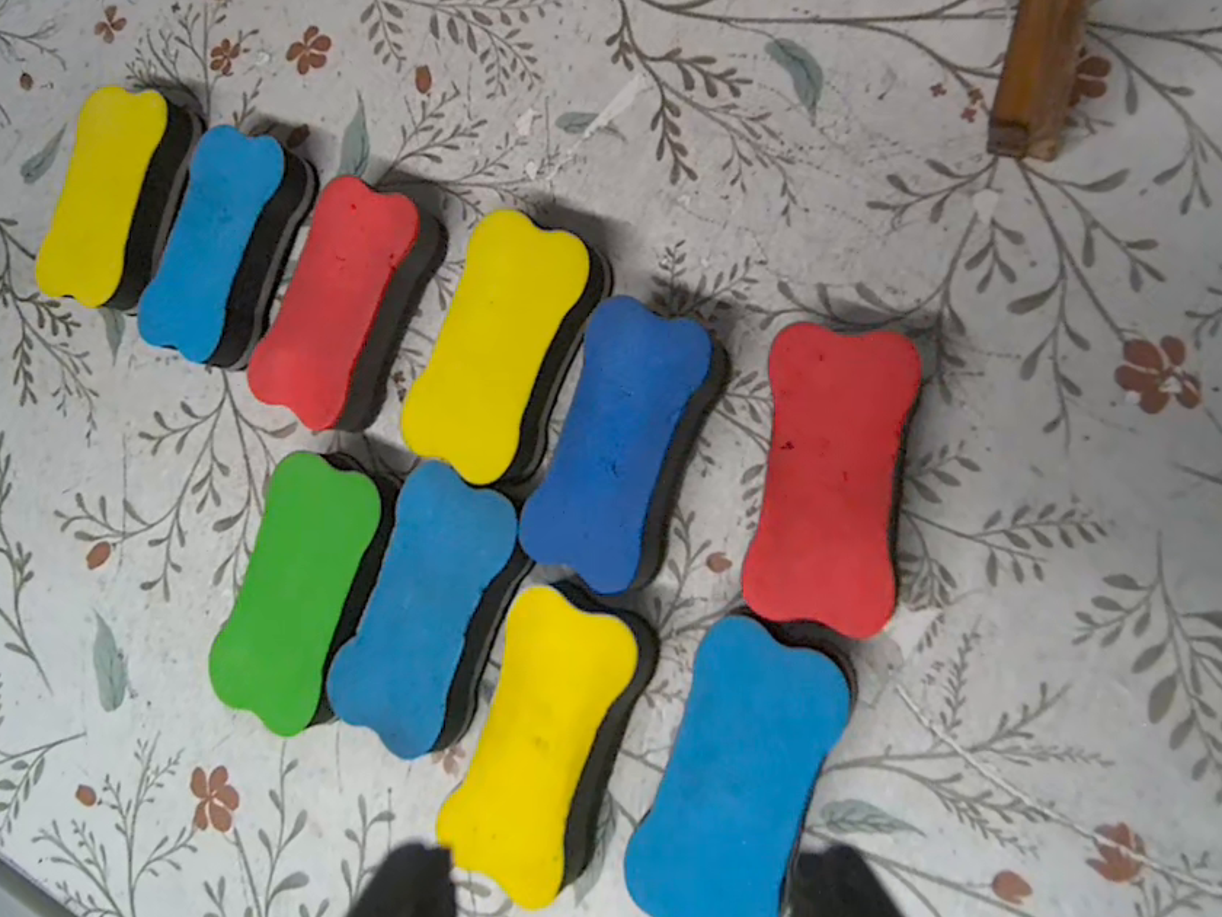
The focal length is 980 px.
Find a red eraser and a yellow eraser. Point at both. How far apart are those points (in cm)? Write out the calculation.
Red eraser: at (843, 382), depth ≈ 24.8 cm
Yellow eraser: at (522, 807), depth ≈ 25.4 cm
Gap across the image ≈ 13.1 cm
Depth gap = 25.4 - 24.8 = 0.6 cm
Total distance = sqrt(gap across the image^2 + depth gap^2) = sqrt(13.1^2 + 0.6^2) = 13.1 cm
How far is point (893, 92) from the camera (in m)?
0.280
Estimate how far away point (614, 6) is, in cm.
31.3
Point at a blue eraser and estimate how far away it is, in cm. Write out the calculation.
Position in the image: (765, 715)
Edges: (666, 763), (804, 813)
Size in the image = sqrt((804 - 666)^2 + (813 - 763)^2) = 147 px
Actual size ≈ 3.5 cm
Depth = focal length * actual size / size in the image = 980 * 3.5 / 147 = 23.3 cm
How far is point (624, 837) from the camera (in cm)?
26.4
